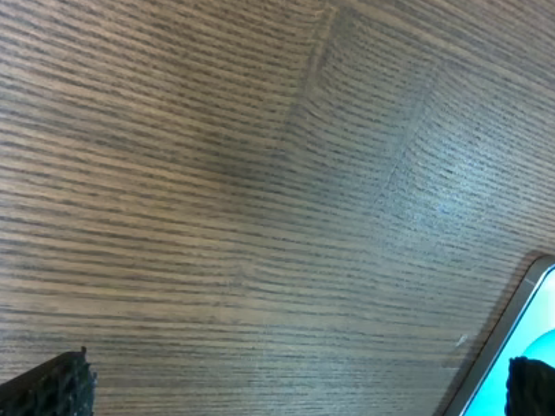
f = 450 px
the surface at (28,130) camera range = 10 centimetres
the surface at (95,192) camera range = 11 centimetres
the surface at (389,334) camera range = 16 centimetres
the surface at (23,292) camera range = 11 centimetres
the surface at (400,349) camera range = 16 centimetres
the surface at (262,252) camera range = 13 centimetres
